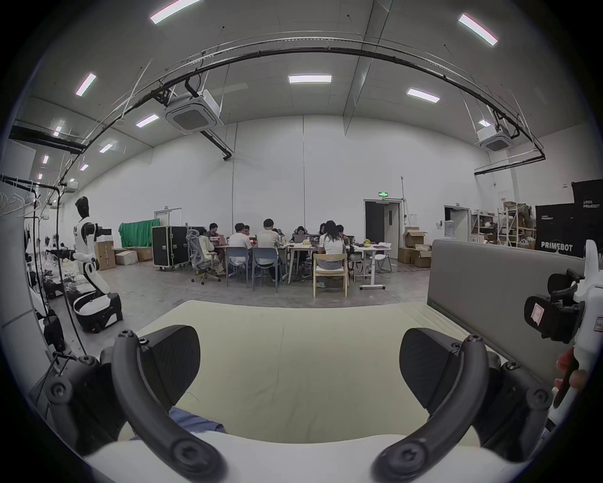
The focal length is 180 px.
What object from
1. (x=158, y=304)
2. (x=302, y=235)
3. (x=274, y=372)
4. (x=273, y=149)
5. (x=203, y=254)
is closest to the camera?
(x=274, y=372)

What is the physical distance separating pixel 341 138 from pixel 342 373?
271.79 inches

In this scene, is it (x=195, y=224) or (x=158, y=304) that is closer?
(x=158, y=304)

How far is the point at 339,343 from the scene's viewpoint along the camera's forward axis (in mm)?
820

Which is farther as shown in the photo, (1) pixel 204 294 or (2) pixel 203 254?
(2) pixel 203 254

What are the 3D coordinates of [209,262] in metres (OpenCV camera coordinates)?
(-1.950, 0.415, 3.455)

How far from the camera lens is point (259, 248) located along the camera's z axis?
3058 mm

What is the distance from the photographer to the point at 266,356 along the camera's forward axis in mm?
727

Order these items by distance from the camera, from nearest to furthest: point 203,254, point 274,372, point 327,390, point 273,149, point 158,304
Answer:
1. point 327,390
2. point 274,372
3. point 158,304
4. point 203,254
5. point 273,149

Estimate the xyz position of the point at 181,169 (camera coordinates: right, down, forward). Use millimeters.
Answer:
(-5062, -3064, 6065)

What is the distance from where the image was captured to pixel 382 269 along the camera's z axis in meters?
4.59

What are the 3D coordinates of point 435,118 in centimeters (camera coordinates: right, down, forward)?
(533.8, -494.4, 462.5)

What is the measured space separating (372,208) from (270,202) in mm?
3888

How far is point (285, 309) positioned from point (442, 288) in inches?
46.20

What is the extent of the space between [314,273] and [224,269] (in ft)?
8.09

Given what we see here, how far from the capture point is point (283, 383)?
55.2 centimetres

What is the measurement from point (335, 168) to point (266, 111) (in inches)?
133.30

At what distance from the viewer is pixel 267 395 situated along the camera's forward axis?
0.48m

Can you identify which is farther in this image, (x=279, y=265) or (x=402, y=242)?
(x=402, y=242)

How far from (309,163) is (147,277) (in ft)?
20.24

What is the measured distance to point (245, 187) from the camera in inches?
237.32

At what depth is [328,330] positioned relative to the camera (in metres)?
0.97

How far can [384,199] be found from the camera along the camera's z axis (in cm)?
587.1
